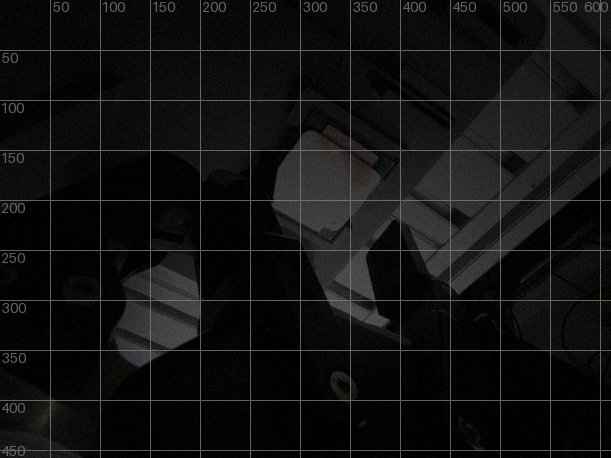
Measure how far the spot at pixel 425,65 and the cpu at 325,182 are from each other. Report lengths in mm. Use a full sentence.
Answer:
A straight line from the spot at pixel 425,65 to the cpu at 325,182 would be 66 mm long.
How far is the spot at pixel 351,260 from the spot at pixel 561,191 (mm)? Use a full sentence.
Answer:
distance from the spot at pixel 351,260 to the spot at pixel 561,191 is roughly 120 mm
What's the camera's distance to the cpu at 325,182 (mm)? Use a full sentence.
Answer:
The distance between the lens and the cpu at 325,182 is 176 mm.
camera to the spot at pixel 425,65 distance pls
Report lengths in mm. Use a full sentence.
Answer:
The distance from the camera to the spot at pixel 425,65 is 162 mm.
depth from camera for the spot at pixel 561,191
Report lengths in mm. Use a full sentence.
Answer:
In this image, the depth of the spot at pixel 561,191 is roughly 200 mm.
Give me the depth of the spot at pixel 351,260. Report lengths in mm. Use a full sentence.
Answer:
Seen from the camera, the spot at pixel 351,260 lies at a depth of 229 mm.
